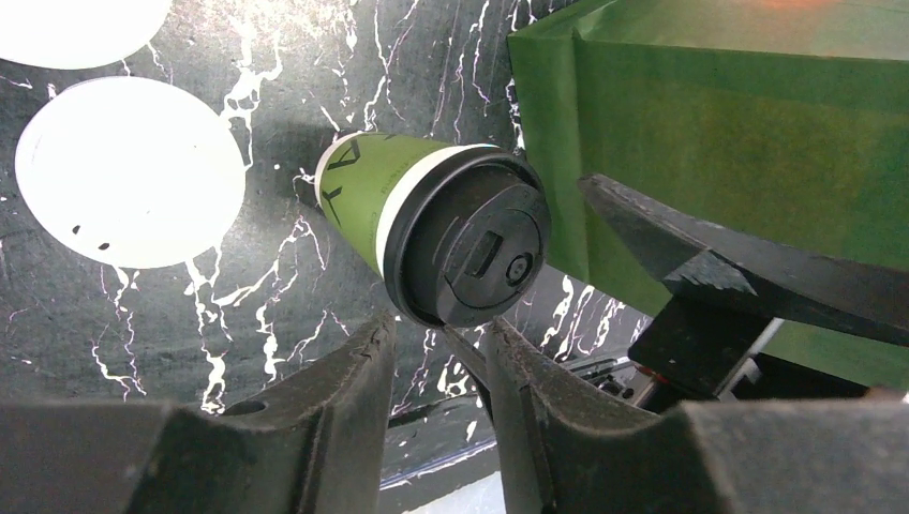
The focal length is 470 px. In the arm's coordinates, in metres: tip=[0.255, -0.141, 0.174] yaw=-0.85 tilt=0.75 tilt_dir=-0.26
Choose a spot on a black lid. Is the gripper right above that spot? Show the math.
Black lid: pixel (472, 224)
Spot straight below the gripper: (268, 187)
Error right in the image: about 0.038 m
Error up in the image: about 0.012 m (measured in the arm's xy plane; from this camera angle, the point appears below the landing spot)
Image right, in the arm's axes = (cos(yaw), sin(yaw)) = (cos(-0.85), sin(-0.85)) = (0.660, -0.751)
Image up, in the arm's axes = (-sin(yaw), cos(yaw)) = (0.751, 0.660)
Move = error right * image right + error up * image up = 0.038 * (0.660, -0.751) + 0.012 * (0.751, 0.660) = (0.034, -0.021) m
Goal = tip + move = (0.255, -0.141) + (0.034, -0.021) = (0.289, -0.162) m
Distance to move = sqrt(0.034^2 + (-0.021)^2) = 0.040 m
Lined up (within 0.02 m)? 0.040 >= 0.02, so no
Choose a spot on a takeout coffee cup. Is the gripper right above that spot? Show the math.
Takeout coffee cup: pixel (433, 203)
Spot straight below the gripper: (268, 187)
Error right in the image: about 0.031 m
Error up in the image: about 0.018 m (measured in the arm's xy plane; from this camera angle, the point appears below the landing spot)
Image right, in the arm's axes = (cos(yaw), sin(yaw)) = (cos(-0.85), sin(-0.85)) = (0.660, -0.751)
Image up, in the arm's axes = (-sin(yaw), cos(yaw)) = (0.751, 0.660)
Move = error right * image right + error up * image up = 0.031 * (0.660, -0.751) + 0.018 * (0.751, 0.660) = (0.034, -0.011) m
Goal = tip + move = (0.255, -0.141) + (0.034, -0.011) = (0.289, -0.152) m
Distance to move = sqrt(0.034^2 + (-0.011)^2) = 0.036 m
Lined up (within 0.02 m)? 0.036 >= 0.02, so no
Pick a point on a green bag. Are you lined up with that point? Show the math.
Green bag: pixel (727, 102)
Spot straight below the gripper: (268, 187)
Error right in the image: about 0.175 m
Error up in the image: about 0.051 m
Image right, in the arm's axes = (cos(yaw), sin(yaw)) = (cos(-0.85), sin(-0.85)) = (0.660, -0.751)
Image up, in the arm's axes = (-sin(yaw), cos(yaw)) = (0.751, 0.660)
Move = error right * image right + error up * image up = 0.175 * (0.660, -0.751) + 0.051 * (0.751, 0.660) = (0.154, -0.098) m
Goal = tip + move = (0.255, -0.141) + (0.154, -0.098) = (0.409, -0.239) m
Distance to move = sqrt(0.154^2 + (-0.098)^2) = 0.183 m
Lined up (within 0.02 m)? 0.183 >= 0.02, so no
